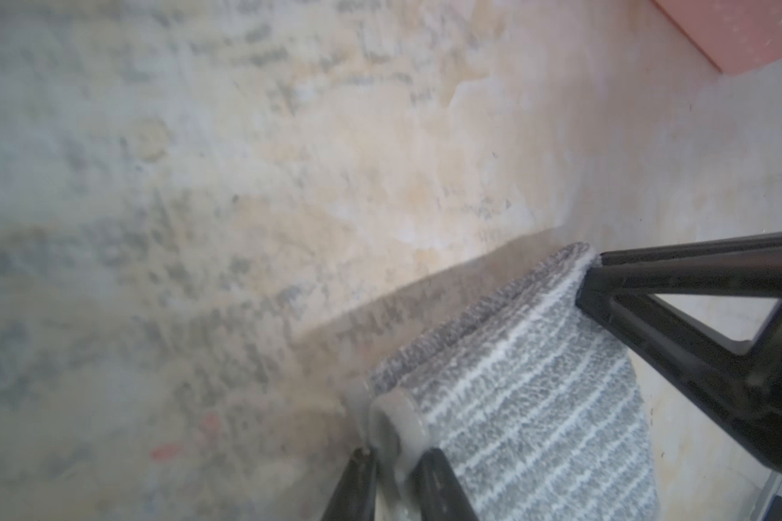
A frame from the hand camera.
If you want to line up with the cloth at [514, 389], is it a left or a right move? right
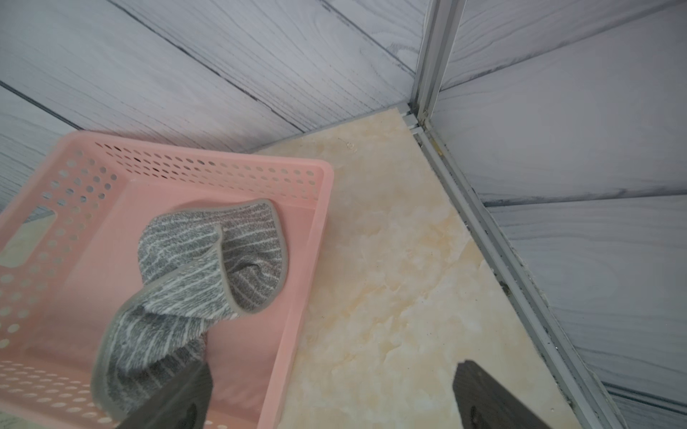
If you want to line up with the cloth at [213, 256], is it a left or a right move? left
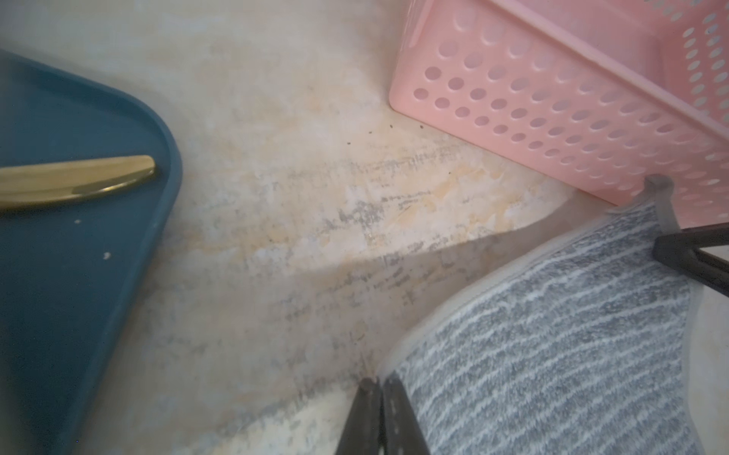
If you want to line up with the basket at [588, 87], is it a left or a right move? right
